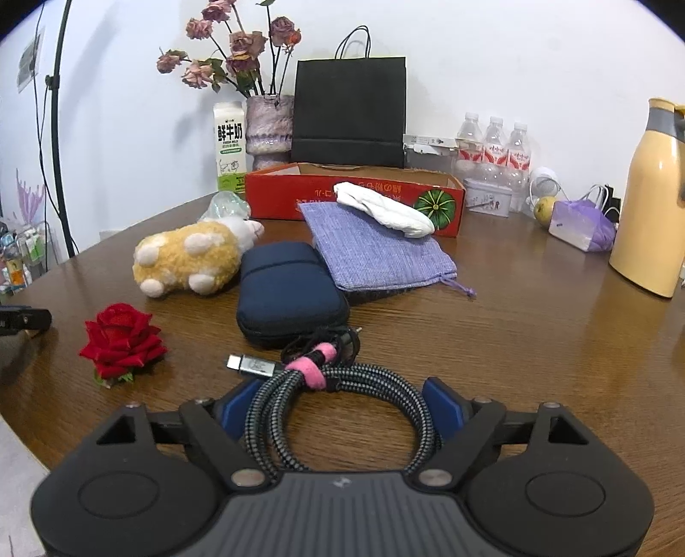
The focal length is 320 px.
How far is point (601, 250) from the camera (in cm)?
45.6
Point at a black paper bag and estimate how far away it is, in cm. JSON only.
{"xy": [350, 103], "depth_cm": 58.7}
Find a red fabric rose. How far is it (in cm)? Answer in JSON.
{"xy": [122, 339], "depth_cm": 16.0}
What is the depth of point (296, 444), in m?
0.140
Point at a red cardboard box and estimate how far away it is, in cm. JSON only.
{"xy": [274, 192], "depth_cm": 44.9}
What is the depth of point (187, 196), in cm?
90.6
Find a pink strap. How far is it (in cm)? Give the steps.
Location: (315, 379)
Endpoints: (293, 360), (325, 385)
Size in the image = √((325 − 293)² + (385 − 360)²) = 41 px
Actual size ≈ 2.1 cm
Depth = focal length × actual size ÷ size in the image = 320 × 2.1 ÷ 41 = 16.4 cm
